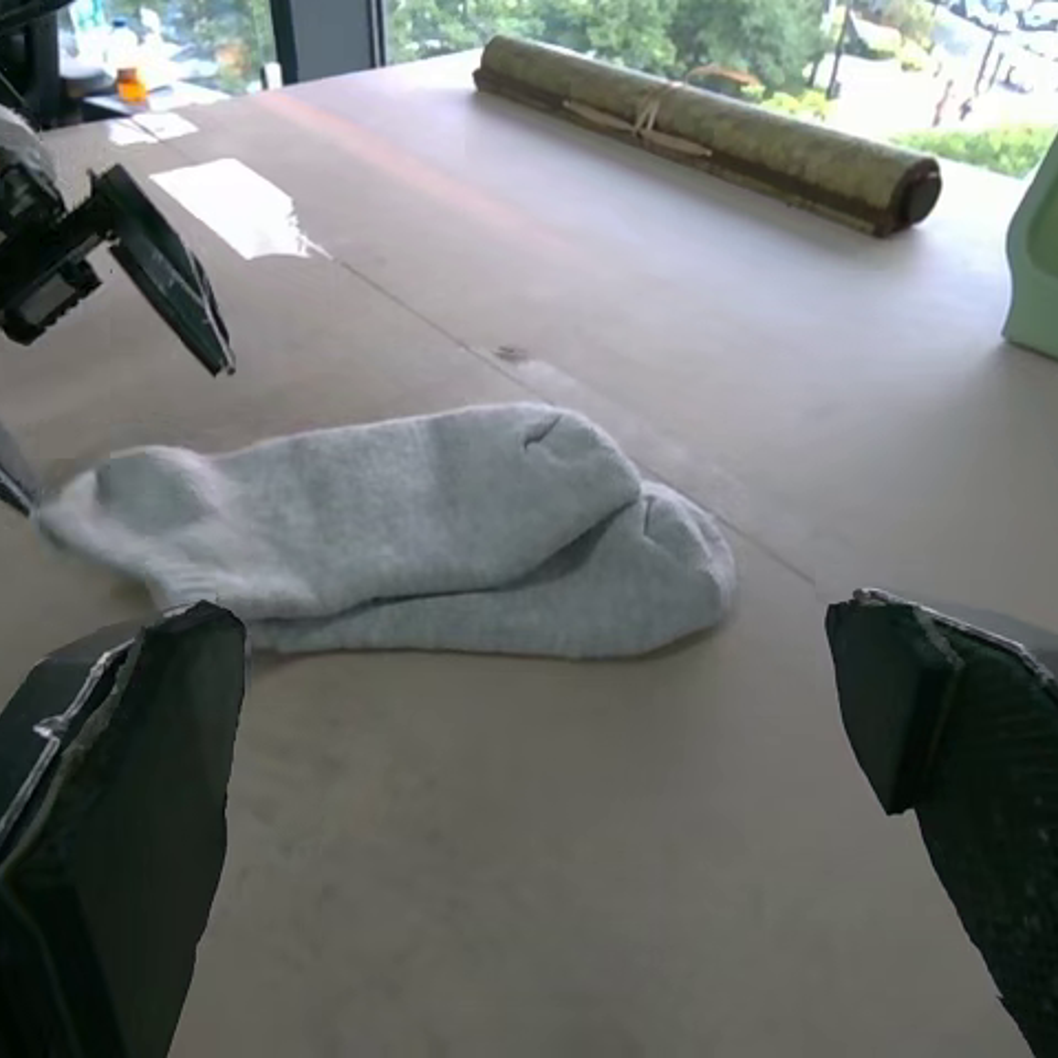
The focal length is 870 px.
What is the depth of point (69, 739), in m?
0.067
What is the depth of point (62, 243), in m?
0.259
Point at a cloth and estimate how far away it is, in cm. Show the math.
Position in the image: (499, 527)
Edge pixels: (42, 531), (717, 531)
Span in pixels = 717 - 42 = 675 px
Actual span ≈ 20.6 cm
Depth = focal length * actual span / span in pixels = 870 * 20.6 / 675 = 26.6 cm
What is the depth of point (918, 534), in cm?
26.3
